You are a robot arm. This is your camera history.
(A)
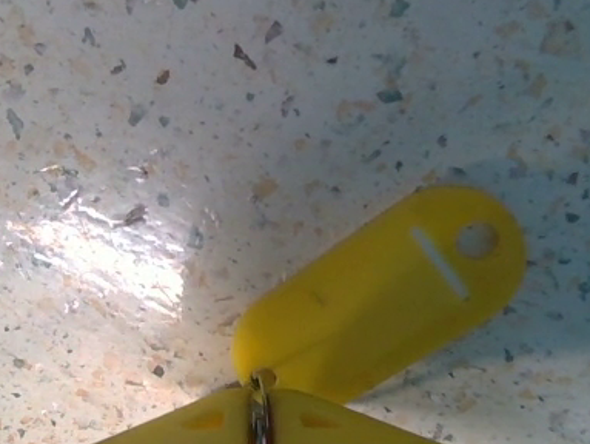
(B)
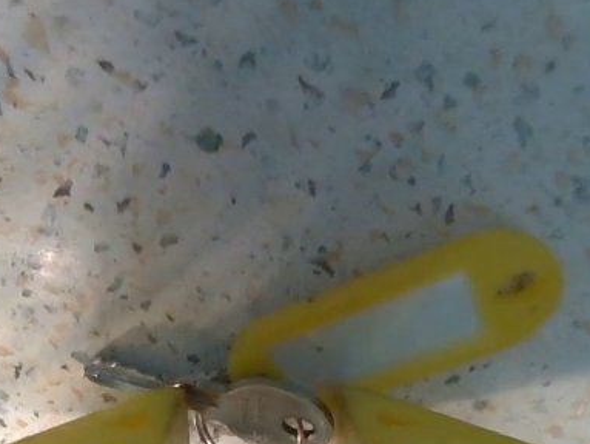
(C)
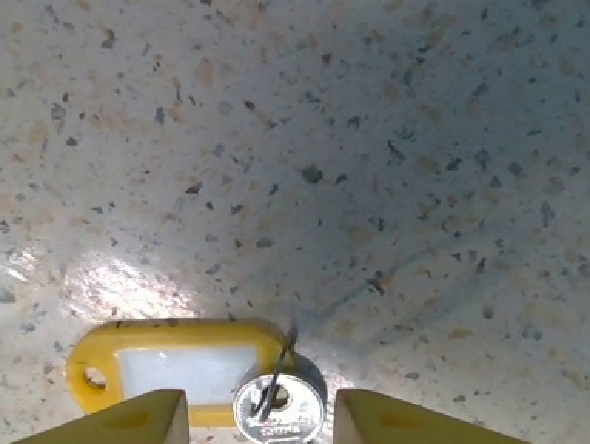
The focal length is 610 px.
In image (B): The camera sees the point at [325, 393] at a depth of 0.094 m.
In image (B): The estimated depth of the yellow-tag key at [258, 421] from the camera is 0.093 m.
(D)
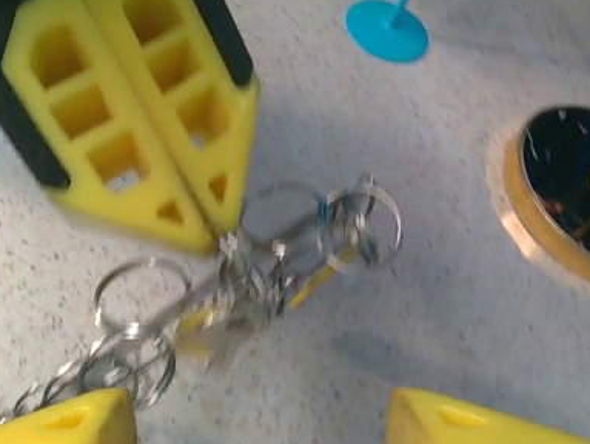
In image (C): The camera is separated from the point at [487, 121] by 0.108 m.
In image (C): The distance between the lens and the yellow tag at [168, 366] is 0.123 m.
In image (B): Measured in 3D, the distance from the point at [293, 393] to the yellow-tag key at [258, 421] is 0.008 m.
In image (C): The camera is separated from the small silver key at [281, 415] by 0.124 m.
